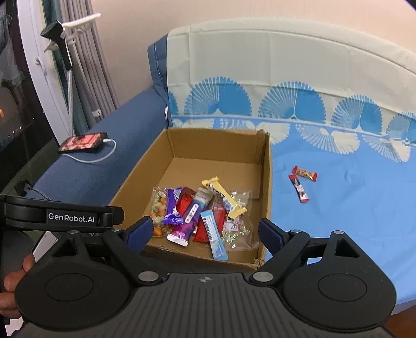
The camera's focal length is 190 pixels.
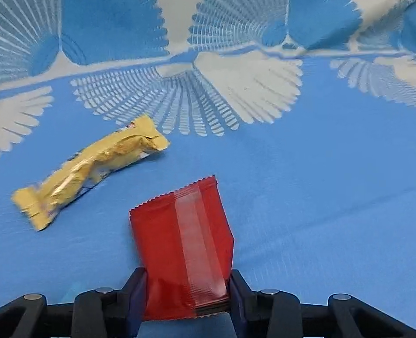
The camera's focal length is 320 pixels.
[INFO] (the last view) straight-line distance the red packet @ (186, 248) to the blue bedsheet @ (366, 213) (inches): 5.6
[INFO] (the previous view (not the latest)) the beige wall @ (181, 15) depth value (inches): 26.3
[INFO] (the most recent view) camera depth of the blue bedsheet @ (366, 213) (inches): 8.4
